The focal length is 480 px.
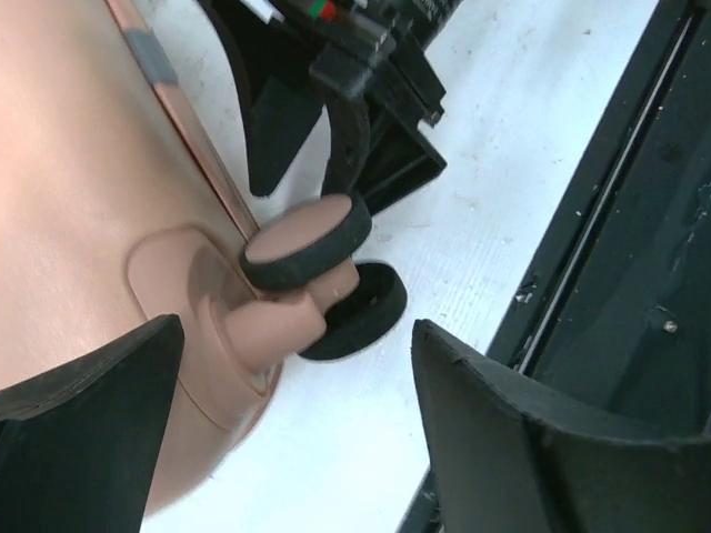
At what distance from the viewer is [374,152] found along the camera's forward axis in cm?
22.5

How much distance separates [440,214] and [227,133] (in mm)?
176

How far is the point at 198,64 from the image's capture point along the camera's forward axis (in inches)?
14.43

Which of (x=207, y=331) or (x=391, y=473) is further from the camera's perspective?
(x=391, y=473)

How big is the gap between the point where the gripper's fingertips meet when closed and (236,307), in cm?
4.3

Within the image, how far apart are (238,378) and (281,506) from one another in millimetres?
254

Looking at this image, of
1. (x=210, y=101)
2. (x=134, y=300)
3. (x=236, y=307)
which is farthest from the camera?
(x=210, y=101)

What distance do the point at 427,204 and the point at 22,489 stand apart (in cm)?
33.7

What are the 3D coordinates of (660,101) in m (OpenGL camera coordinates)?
(0.231, 0.125, -0.386)

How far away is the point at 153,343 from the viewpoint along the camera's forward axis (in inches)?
4.64

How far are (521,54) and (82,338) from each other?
1.195ft

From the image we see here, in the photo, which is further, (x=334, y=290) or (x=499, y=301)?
(x=499, y=301)

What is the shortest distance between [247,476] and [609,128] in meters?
0.388

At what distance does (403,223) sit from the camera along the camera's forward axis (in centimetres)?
37.5

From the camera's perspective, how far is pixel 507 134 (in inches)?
14.92

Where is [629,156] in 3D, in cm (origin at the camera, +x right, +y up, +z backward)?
(20.8, 8.4, -38.5)

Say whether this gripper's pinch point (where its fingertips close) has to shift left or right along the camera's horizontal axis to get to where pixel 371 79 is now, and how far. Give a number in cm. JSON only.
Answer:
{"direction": "right", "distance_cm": 2.4}

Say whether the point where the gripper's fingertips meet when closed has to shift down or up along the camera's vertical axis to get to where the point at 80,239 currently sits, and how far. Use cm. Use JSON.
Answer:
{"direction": "up", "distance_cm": 2.8}

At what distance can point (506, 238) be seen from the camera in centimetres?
37.9

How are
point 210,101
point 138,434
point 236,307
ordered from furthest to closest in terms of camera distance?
point 210,101 > point 236,307 > point 138,434

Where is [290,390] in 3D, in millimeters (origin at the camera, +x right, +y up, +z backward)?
(-51, -96, -370)

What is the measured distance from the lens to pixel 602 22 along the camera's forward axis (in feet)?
1.255

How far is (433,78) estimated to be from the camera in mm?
211

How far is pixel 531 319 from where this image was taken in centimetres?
38.2

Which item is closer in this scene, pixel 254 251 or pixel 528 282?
pixel 254 251

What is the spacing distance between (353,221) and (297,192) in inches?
7.52

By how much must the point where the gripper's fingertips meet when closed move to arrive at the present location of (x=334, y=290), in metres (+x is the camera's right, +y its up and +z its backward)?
(0.010, 0.009, -0.042)
